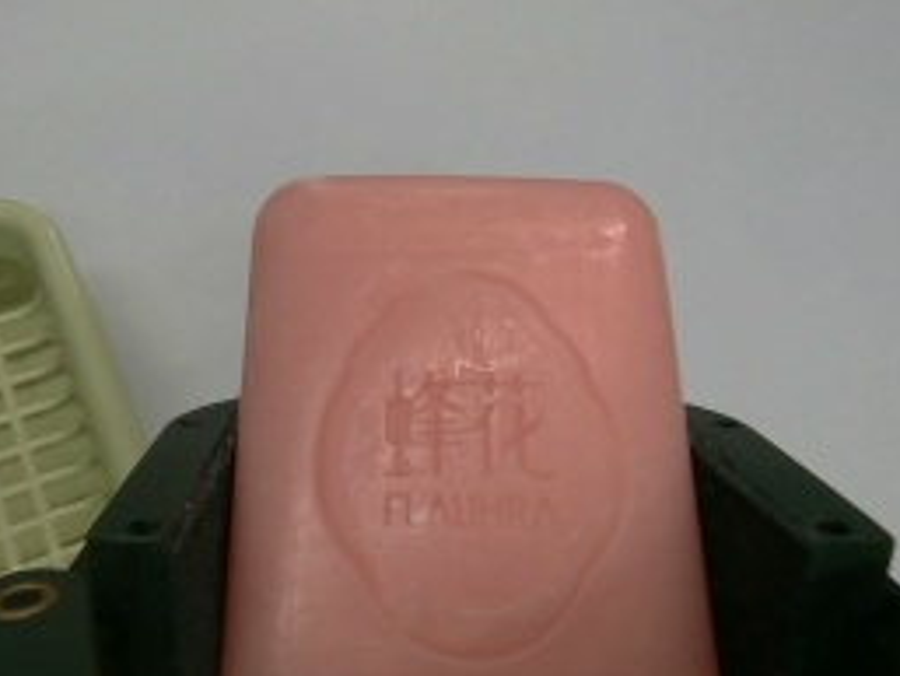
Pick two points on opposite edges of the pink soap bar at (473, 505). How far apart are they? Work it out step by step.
Physical span ≈ 4.9 cm
Edges: (235, 502), (694, 508)
Apparent span = √((694 − 235)² + (508 − 502)²) = 459 px
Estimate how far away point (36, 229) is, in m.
0.192
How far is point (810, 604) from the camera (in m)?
0.068
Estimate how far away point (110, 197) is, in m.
0.239
